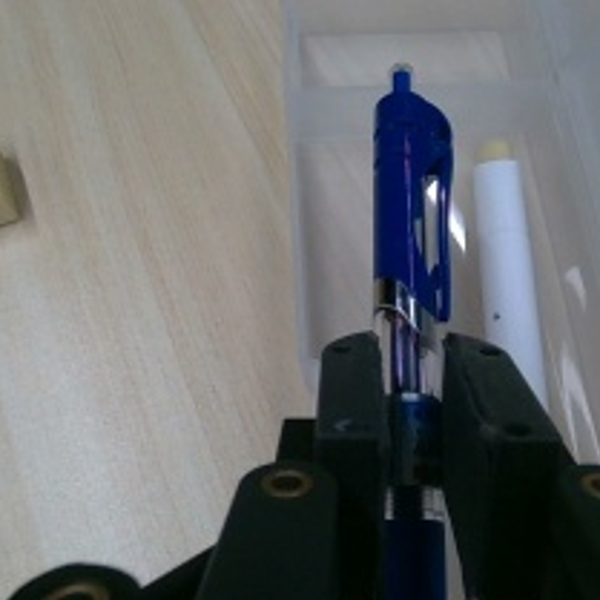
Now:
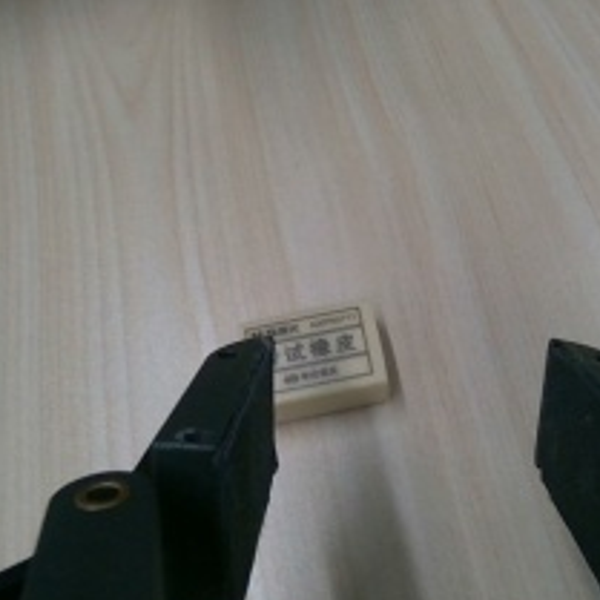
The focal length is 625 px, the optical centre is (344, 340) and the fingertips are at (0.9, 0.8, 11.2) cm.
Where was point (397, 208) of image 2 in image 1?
[30, 61]
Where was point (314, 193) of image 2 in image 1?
out of view
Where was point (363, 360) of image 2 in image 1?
out of view
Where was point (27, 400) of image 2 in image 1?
out of view
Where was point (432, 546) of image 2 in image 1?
[57, 330]
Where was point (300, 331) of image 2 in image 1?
out of view
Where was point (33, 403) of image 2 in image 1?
out of view
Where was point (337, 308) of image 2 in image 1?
out of view
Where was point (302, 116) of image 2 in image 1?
out of view
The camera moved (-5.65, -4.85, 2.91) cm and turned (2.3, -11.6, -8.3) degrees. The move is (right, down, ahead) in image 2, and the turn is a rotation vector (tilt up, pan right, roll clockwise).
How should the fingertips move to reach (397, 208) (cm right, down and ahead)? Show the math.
In image 1: (30, 61)
Lens distortion: small
Without the rotation = (30, 61) rotated by (-2.3, 11.6, 8.3) degrees = (216, 78)
Shift in x = 216 − 397 = -181 px
Pixels from centre = 216 − 344 = -128 px
Depth = (focal length × move right − pixels from centre × move ahead) ÷ shift = (625 × (-5.65) − (-128) × 2.91) ÷ (-181) = (-3531.25 − (-372.48)) ÷ (-181) = -3158.77 ÷ (-181) = 17.5 cm
Right of the camera = (x − centre x) × depth ÷ focal length = (397 − 344) × 17.5 ÷ 625 = 1.5 cm
Down from the camera = (y − centre y) × depth ÷ focal length = (208 − 340) × 17.5 ÷ 625 = -3.7 cm
Offset = (right, down, depth) − fingertips = (1.5, -3.7, 17.5) − (0.9, 0.8, 11.2) = (0.6, -4.5, 6.3) cm
Would closing now pinch that exact spot? no
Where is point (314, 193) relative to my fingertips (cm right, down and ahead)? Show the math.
In image 1: out of view, so can't triangulate
Estimated depth ≈ 17.6 cm
Right of the camera = (x − centre x) × depth ÷ focal length = (314 − 344) × 17.6 ÷ 625 = -0.8 cm
Down from the camera = (y − centre y) × depth ÷ focal length = (193 − 340) × 17.6 ÷ 625 = -4.1 cm
Offset = (right, down, depth) − fingertips = (-0.8, -4.1, 17.6) − (0.9, 0.8, 11.2) = (-1.7, -4.9, 6.4) cm
Would closing now pinch that exact spot? no
